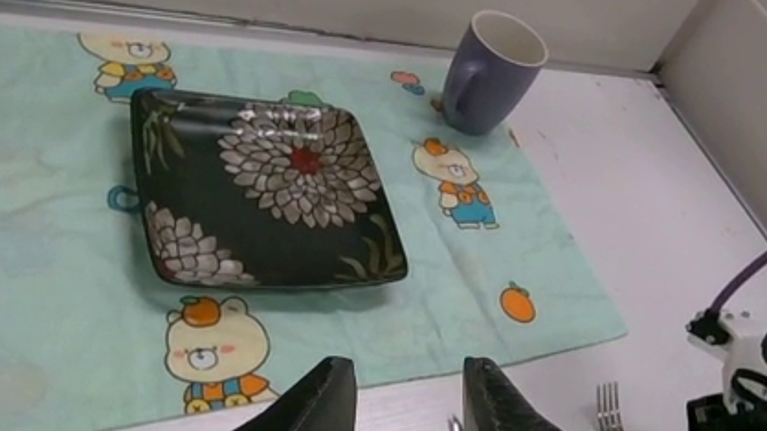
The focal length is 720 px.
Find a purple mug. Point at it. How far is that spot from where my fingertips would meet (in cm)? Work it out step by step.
Where the fingertips would meet: pixel (404, 369), depth ≈ 14.9 cm
Purple mug: pixel (498, 61), depth ≈ 65.2 cm
Forward = object depth - fingertip depth = 65.2 - 14.9 = 50.3 cm
Right of the fingertips ≈ 6.5 cm
Down from the fingertips ≈ -22.5 cm
Distance = sqrt(forward^2 + right^2 + down^2) = sqrt(50.3^2 + 6.5^2 + (-22.5)^2) = 55.5 cm
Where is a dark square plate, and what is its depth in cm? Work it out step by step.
Location: (257, 189)
Edges: (138, 188), (382, 188)
Size in pixels = 382 - 138 = 244 px
Physical size ≈ 19.2 cm
Distance from the camera = focal length * physical size / size in pixels = 720 * 19.2 / 244 = 56.7 cm
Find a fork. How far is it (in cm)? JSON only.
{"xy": [608, 419], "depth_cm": 58.3}
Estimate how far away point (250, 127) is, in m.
0.594
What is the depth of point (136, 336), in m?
0.462
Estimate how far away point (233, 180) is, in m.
0.562
